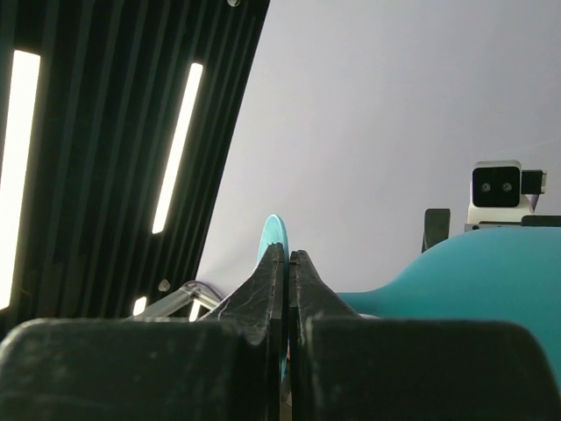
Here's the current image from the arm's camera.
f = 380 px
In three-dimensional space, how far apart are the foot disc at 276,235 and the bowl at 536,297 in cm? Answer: 11.1 cm
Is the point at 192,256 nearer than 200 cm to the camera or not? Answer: no
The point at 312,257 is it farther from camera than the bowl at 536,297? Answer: yes
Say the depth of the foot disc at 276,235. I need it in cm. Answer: 15.2 cm
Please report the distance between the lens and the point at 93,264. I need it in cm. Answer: 219.3 cm
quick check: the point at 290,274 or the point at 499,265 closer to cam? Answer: the point at 290,274
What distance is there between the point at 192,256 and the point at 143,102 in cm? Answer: 138.9 cm
